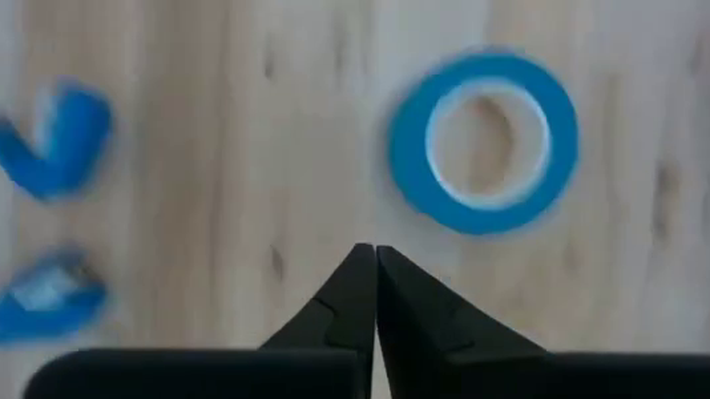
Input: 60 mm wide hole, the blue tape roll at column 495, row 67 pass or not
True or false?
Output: False
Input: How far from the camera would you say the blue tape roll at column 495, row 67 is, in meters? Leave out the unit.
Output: 0.168
